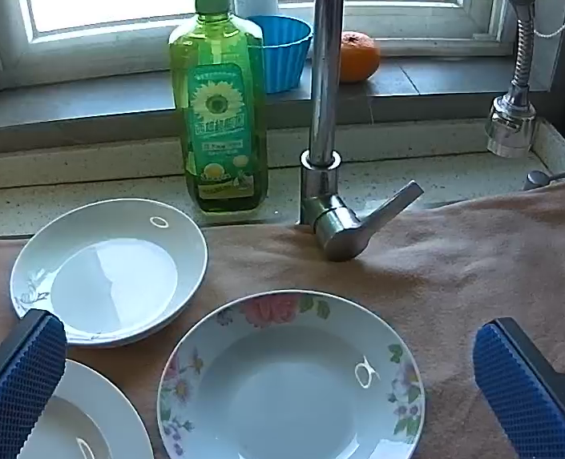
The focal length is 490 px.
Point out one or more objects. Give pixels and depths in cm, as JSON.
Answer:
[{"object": "cloth", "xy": [464, 279], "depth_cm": 42.6}, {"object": "tap", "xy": [324, 108], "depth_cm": 40.5}, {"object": "flowered deep plate", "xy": [292, 407], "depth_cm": 34.3}]

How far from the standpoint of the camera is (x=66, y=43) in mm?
591

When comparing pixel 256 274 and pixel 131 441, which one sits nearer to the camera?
pixel 131 441

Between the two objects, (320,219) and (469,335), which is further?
(320,219)

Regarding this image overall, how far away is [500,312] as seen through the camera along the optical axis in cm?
39.8

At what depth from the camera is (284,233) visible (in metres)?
0.476

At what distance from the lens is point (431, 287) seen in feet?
1.379

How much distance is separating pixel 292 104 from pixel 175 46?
7.12 inches

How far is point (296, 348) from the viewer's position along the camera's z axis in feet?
1.217

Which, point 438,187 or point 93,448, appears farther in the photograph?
point 438,187

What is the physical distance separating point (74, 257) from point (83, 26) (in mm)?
353

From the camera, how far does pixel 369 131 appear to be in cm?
59.5

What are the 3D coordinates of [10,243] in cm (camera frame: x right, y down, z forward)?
(-28.5, 2.1, 46.5)

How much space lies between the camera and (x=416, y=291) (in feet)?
1.371

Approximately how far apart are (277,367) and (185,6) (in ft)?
1.622

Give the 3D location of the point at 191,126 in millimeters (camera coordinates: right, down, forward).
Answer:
(-88, -100, 470)

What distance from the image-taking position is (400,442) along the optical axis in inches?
11.80
